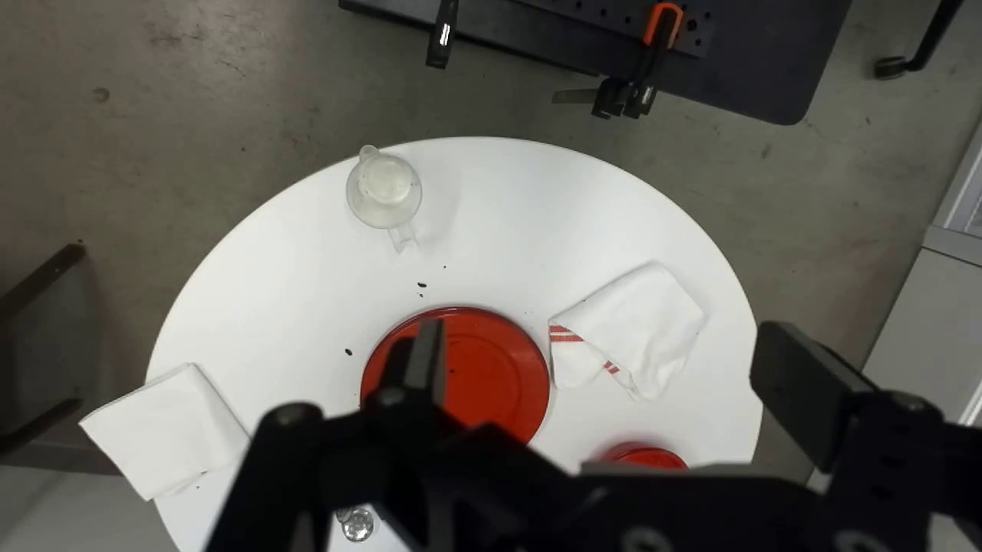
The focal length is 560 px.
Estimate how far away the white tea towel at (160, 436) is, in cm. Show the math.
Real size ≈ 17.0 cm
Endpoints: (113, 462), (224, 403)
Size in the image = √((224 - 113)² + (462 - 403)²) = 126 px
Depth = focal length × real size / size in the image = 560 × 17.0 / 126 = 75.6 cm
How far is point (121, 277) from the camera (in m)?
1.451
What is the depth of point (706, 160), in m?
1.483
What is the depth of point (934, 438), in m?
0.108
